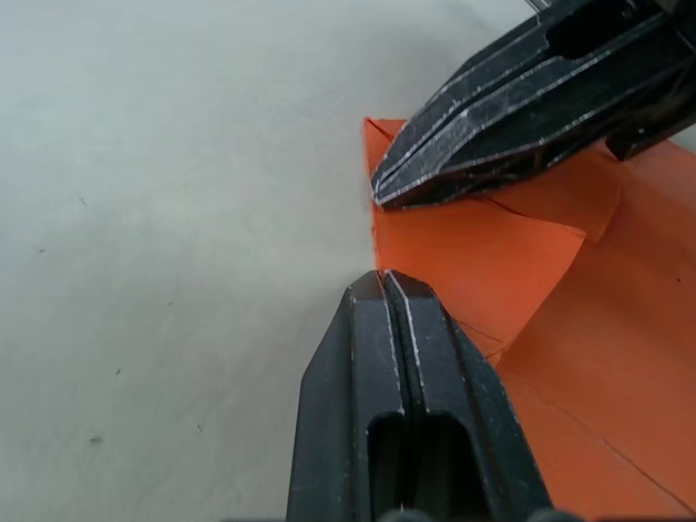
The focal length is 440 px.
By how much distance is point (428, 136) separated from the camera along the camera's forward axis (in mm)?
101

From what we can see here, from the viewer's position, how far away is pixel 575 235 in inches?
4.52

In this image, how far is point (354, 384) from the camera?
63mm

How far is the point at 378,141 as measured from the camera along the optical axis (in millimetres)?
128

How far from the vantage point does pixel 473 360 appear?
0.223ft

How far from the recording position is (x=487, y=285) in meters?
0.105

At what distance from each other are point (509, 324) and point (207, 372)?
0.219 ft

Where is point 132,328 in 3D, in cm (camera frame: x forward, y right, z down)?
(9.0, -4.5, 1.4)

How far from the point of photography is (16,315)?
88 mm

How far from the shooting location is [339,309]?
7.8 cm

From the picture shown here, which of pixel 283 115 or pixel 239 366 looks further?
pixel 283 115

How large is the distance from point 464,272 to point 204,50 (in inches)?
4.23

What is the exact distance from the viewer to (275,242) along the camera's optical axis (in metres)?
0.106

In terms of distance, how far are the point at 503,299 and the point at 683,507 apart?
5.3cm

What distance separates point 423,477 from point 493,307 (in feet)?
0.164

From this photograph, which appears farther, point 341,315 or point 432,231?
point 432,231

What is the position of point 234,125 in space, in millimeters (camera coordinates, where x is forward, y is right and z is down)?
(124, -32, -38)

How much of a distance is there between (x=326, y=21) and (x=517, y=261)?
11.0 centimetres

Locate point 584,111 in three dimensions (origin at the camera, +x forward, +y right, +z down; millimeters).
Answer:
(93, 51, -32)
